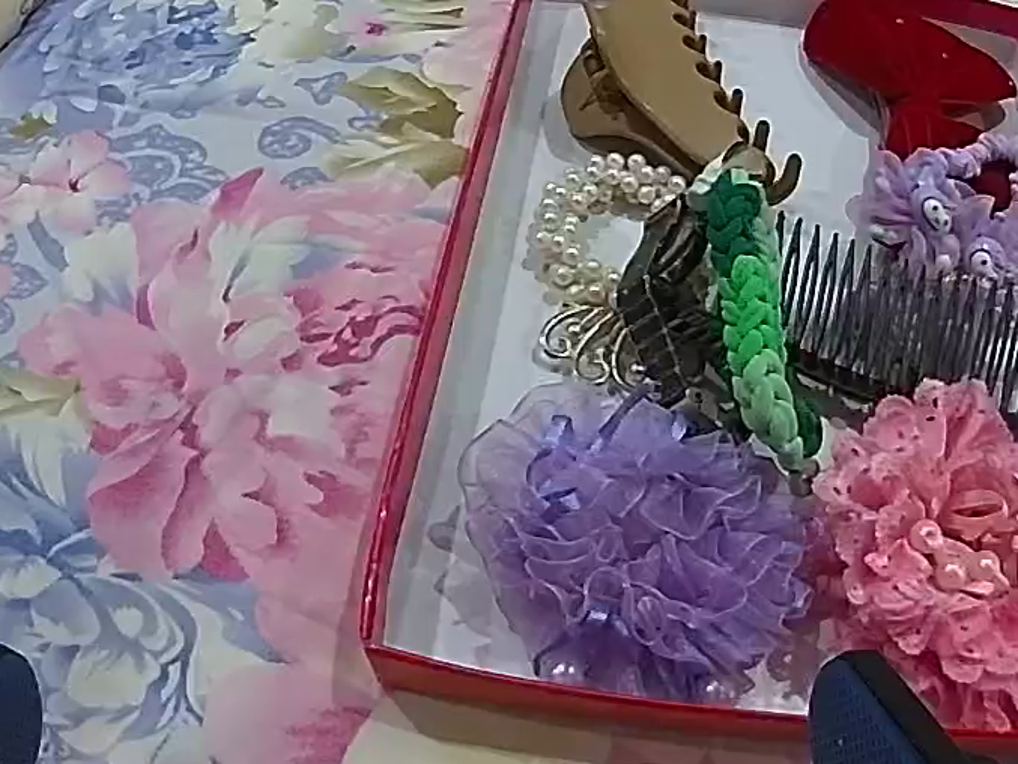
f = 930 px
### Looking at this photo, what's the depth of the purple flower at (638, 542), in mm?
199 millimetres

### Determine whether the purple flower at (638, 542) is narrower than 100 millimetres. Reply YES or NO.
YES

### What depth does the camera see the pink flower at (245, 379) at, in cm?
26.0 centimetres

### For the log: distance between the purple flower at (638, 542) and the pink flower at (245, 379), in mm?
121 millimetres

